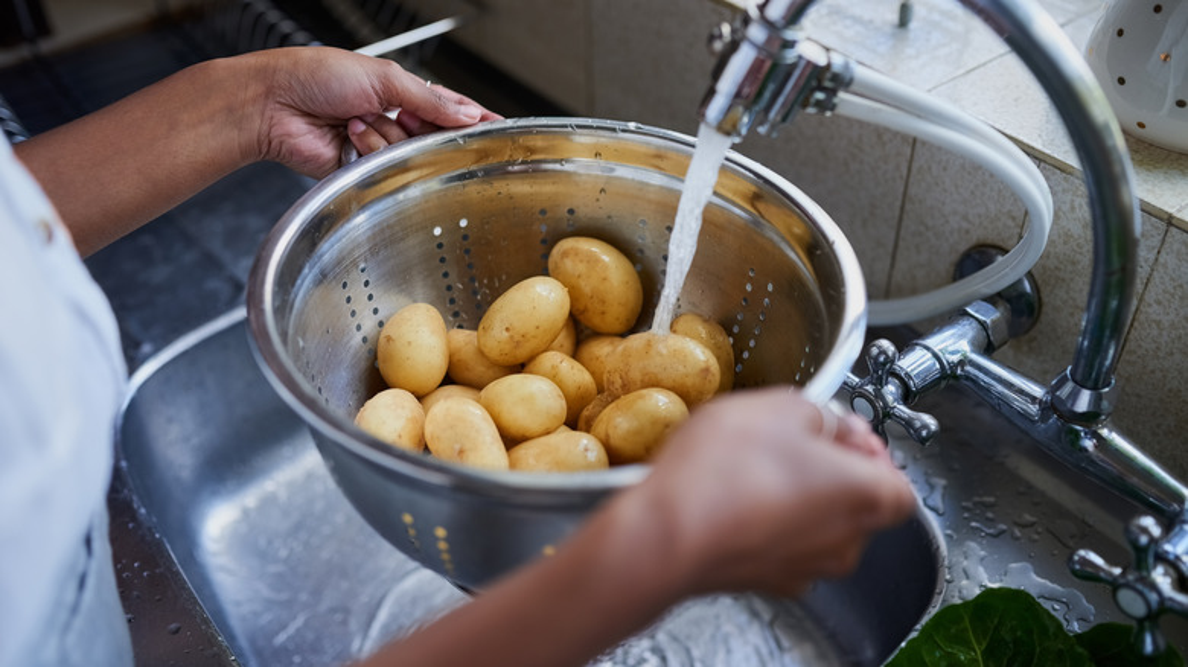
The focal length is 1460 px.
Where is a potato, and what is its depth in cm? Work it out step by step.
Location: (663, 367)
Edge pixels: (606, 360), (719, 373)
Size in the image = sqrt((719 - 606)^2 + (373 - 360)^2) = 114 px
Actual size: about 5.5 cm
Depth = focal length * actual size / size in the image = 1460 * 5.5 / 114 = 70.4 cm
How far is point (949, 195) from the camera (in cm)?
84.6
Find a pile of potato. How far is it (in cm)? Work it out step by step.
Location: (547, 373)
Edge pixels: (364, 404), (730, 346)
Size in the image = sqrt((730 - 364)^2 + (404 - 346)^2) = 371 px
Actual size: about 18.6 cm
Depth = focal length * actual size / size in the image = 1460 * 18.6 / 371 = 73.2 cm
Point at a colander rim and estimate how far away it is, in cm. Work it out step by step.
Location: (475, 477)
Edge pixels: (252, 340), (859, 276)
Size in the image = sqrt((859 - 252)^2 + (340 - 276)^2) = 610 px
Actual size: about 25.3 cm
Depth = focal length * actual size / size in the image = 1460 * 25.3 / 610 = 60.6 cm
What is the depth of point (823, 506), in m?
0.52
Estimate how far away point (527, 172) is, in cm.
75.1
